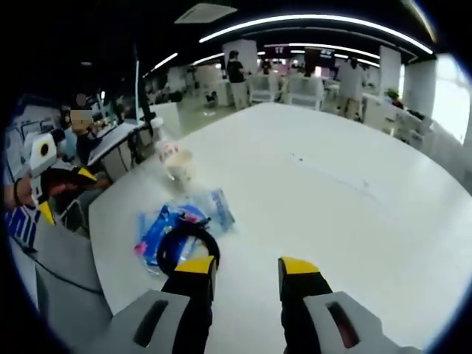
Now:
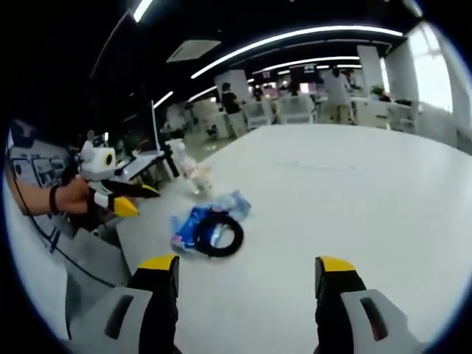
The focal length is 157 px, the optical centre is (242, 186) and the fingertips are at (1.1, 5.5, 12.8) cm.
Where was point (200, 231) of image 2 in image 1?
[168, 244]
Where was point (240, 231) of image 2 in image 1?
[216, 250]
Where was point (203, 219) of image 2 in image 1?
[173, 228]
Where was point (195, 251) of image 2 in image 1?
[159, 273]
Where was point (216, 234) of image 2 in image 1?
[186, 251]
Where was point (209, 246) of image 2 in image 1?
[175, 267]
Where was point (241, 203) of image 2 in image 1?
[222, 213]
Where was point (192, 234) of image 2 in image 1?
[158, 247]
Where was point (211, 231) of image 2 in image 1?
[180, 248]
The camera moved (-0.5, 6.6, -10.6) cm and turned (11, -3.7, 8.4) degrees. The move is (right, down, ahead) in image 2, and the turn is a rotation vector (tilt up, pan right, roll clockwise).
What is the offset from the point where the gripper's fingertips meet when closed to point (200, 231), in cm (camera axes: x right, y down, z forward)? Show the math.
Same point in image 1: (168, 244)
Lens distortion: too large to triangulate
Depth by eye ≈ 32.4 cm
Right of the camera ≈ -9.0 cm
Down from the camera ≈ 9.8 cm
From the fingertips = (right, down, depth) − fingertips = (-9.0, 9.8, 32.4) − (1.1, 5.5, 12.8) = (-10.1, 4.3, 19.6) cm
If I closed now, would that point be between the fingertips? no
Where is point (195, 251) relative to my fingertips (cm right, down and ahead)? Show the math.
Same point in image 1: (159, 273)
Lens distortion: too large to triangulate
Depth by eye ≈ 29.1 cm
Right of the camera ≈ -9.7 cm
Down from the camera ≈ 13.4 cm
From the fingertips = (right, down, depth) − fingertips = (-9.7, 13.4, 29.1) − (1.1, 5.5, 12.8) = (-10.8, 7.9, 16.3) cm
If I closed now, would that point be between the fingertips? no
